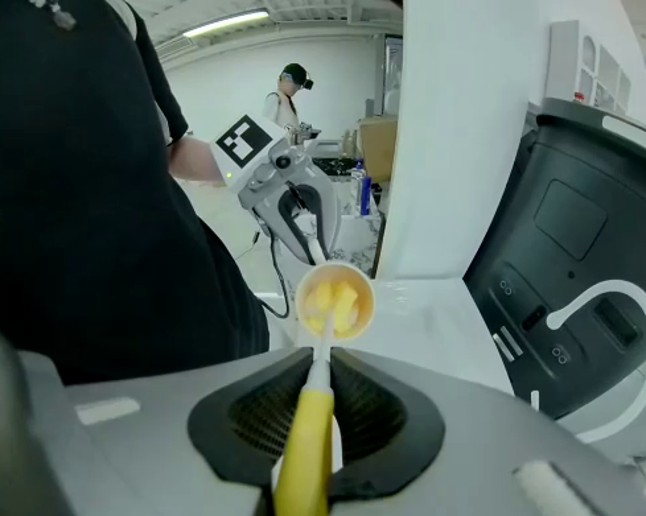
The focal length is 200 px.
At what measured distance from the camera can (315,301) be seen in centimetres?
20.8

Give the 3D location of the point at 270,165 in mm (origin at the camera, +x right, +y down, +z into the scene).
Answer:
(-62, -109, 217)

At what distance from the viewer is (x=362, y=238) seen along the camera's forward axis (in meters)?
0.864

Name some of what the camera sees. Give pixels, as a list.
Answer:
- brush (303, 457)

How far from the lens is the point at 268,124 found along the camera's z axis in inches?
7.96

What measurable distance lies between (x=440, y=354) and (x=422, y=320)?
0.096 meters

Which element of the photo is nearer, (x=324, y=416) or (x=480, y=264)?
(x=324, y=416)

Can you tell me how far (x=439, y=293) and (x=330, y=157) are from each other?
1.324m

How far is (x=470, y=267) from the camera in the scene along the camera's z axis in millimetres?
581

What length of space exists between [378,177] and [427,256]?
3.661 feet

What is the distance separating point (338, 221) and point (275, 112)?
1477mm

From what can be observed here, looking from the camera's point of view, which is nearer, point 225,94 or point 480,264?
point 480,264

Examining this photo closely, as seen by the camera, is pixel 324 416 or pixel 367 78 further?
pixel 367 78

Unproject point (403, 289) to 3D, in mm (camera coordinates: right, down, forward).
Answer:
(226, 90, 535)

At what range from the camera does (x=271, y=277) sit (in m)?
1.619

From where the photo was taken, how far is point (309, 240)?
0.217m

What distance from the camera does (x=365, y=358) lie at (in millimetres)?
93

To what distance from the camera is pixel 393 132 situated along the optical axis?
48.53 inches
